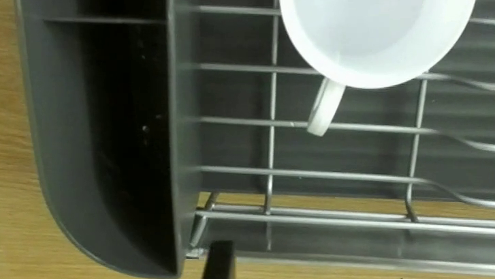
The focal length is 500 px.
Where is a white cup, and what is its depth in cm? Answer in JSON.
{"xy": [391, 30], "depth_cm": 24.2}
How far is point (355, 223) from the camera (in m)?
0.282
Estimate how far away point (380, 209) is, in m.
0.324
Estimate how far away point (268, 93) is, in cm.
29.8
